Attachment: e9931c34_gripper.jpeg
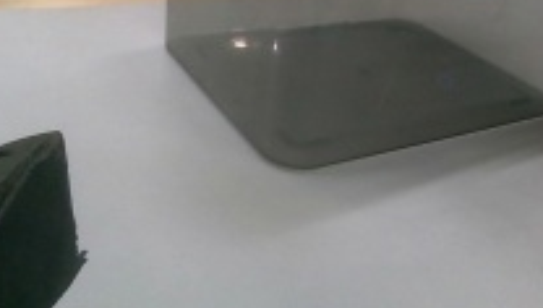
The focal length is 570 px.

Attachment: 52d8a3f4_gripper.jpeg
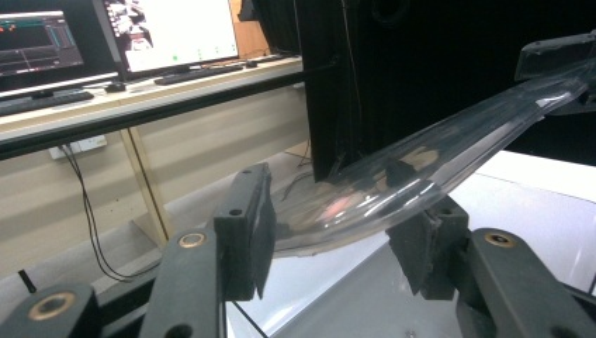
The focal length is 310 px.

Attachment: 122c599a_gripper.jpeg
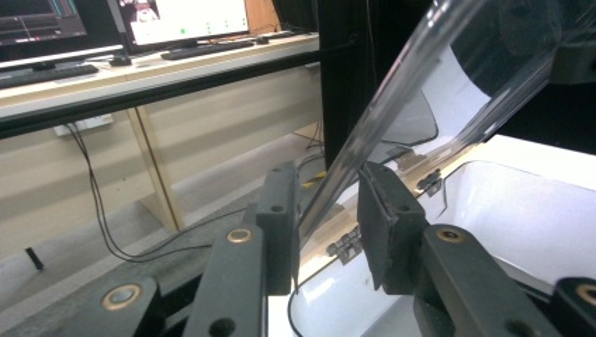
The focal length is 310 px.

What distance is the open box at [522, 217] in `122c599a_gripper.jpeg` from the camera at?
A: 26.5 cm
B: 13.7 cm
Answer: A
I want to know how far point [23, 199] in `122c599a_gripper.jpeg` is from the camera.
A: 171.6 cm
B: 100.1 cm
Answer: B
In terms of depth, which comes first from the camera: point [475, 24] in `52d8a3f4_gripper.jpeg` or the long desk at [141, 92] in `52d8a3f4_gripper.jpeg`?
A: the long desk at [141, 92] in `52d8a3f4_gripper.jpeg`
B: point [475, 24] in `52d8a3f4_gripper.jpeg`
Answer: B
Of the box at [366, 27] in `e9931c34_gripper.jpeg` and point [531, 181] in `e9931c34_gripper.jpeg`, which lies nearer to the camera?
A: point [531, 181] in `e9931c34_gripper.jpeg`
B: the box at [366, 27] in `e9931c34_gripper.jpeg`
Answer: B
